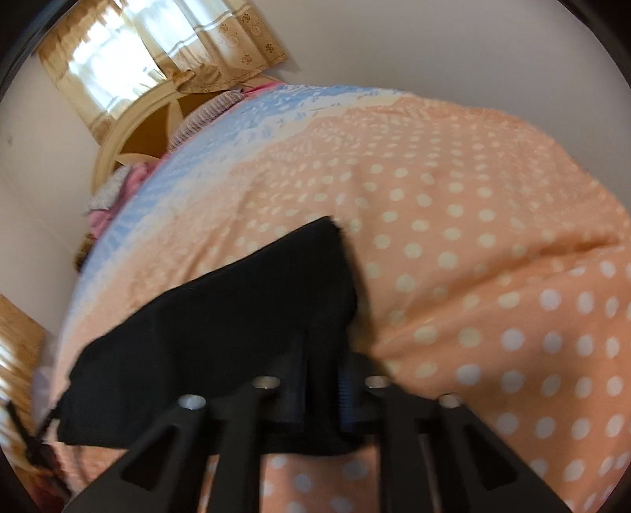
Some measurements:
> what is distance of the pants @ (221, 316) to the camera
173 millimetres.
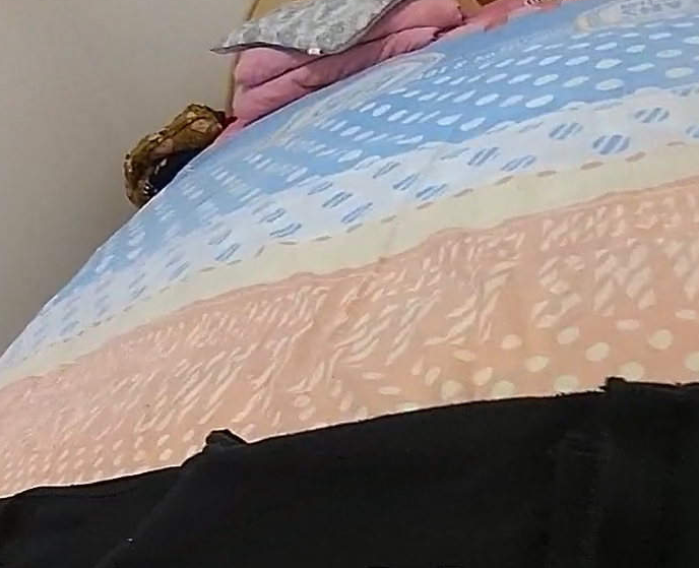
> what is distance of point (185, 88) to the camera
2296 millimetres.
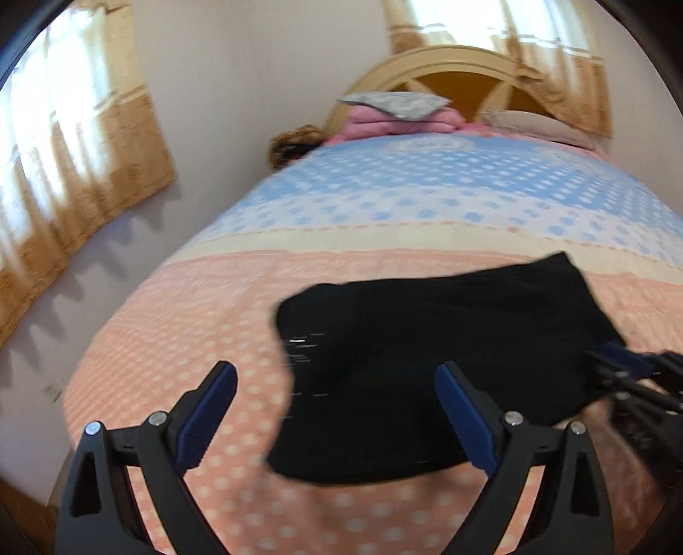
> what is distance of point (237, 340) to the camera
241 millimetres.
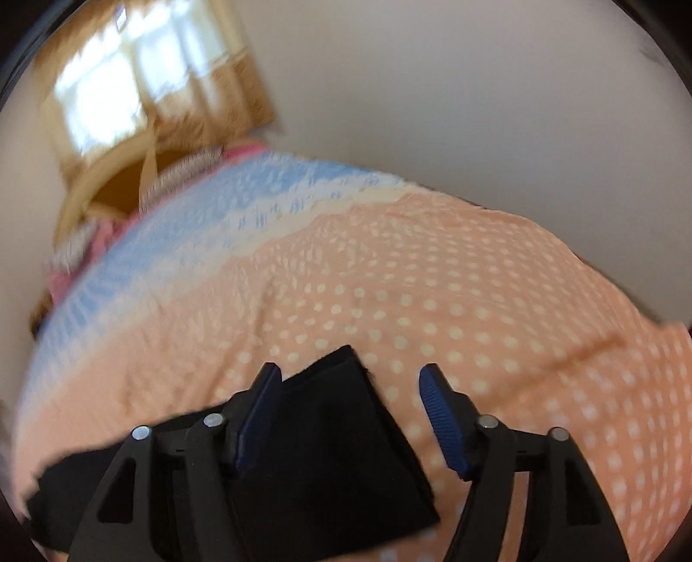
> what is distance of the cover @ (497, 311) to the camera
229 millimetres.
